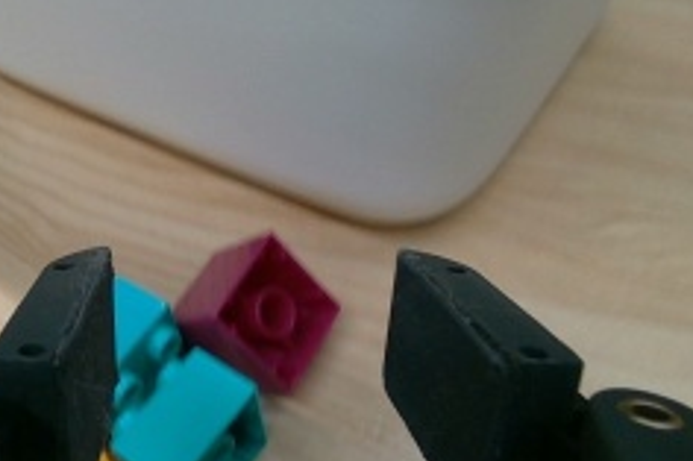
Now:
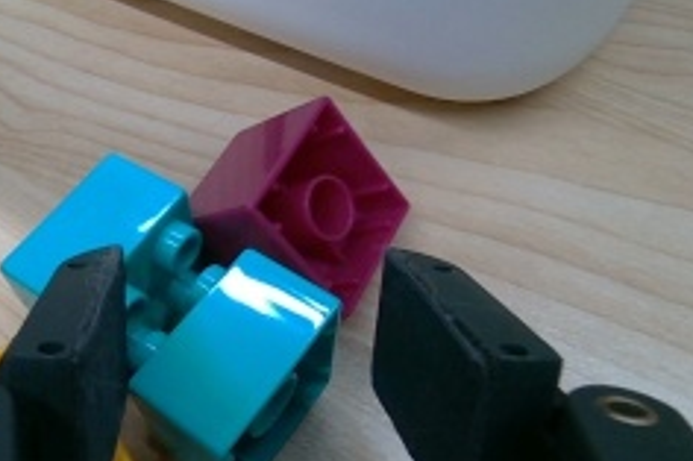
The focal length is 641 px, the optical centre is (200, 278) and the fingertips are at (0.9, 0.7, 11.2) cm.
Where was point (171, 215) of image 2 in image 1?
[159, 320]
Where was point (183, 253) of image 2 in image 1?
[168, 350]
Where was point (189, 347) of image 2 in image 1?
[155, 413]
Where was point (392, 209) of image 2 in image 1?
[327, 312]
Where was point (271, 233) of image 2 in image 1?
[229, 336]
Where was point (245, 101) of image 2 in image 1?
[224, 221]
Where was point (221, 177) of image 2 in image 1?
[196, 291]
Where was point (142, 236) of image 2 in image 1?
[138, 336]
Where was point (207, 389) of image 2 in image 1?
[163, 441]
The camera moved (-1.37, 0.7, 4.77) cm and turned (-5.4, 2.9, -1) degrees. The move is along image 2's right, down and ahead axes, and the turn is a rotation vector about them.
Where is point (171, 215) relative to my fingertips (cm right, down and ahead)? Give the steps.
In image 1: (159, 320)
Lens distortion: small
With the camera's turn undone = (159, 320) rotated by (5.4, -2.9, 1) degrees = (126, 259)
Parallax in x = 126 - 171 = -45 px
Pixels from centre = 126 - 200 = -74 px
Depth = (focal length · move right - pixels from centre · move ahead) / parallax = (641 · (-1.37) - (-74) · 4.77) / (-45) = (-878.17 - (-352.98)) / (-45) = -525.19 / (-45) = 11.7 cm
Right of the camera = (x - centre x) · depth / focal length = (171 - 200) · 11.7 / 641 = -0.5 cm
Down from the camera = (y - centre y) · depth / focal length = (215 - 278) · 11.7 / 641 = -1.1 cm
From the fingertips = (right, down, depth) - fingertips = (-0.5, -1.1, 11.7) - (0.9, 0.7, 11.2) = (-1.4, -1.8, 0.5) cm
Between the fingers? maybe
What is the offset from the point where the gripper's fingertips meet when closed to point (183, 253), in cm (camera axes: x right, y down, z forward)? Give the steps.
In image 1: (168, 350)
Lens distortion: small
With the camera's turn undone = (168, 350) rotated by (5.4, -2.9, 1) degrees = (135, 289)
Parallax in x = 135 - 183 = -48 px
Pixels from centre = 135 - 200 = -65 px
Depth = (focal length · move right - pixels from centre · move ahead) / parallax = (641 · (-1.37) - (-65) · 4.77) / (-48) = (-878.17 - (-310.05)) / (-48) = -568.12 / (-48) = 11.8 cm
Right of the camera = (x - centre x) · depth / focal length = (183 - 200) · 11.8 / 641 = -0.3 cm
Down from the camera = (y - centre y) · depth / focal length = (253 - 278) · 11.8 / 641 = -0.5 cm
From the fingertips = (right, down, depth) - fingertips = (-0.3, -0.5, 11.8) - (0.9, 0.7, 11.2) = (-1.2, -1.2, 0.6) cm
Between the fingers? maybe
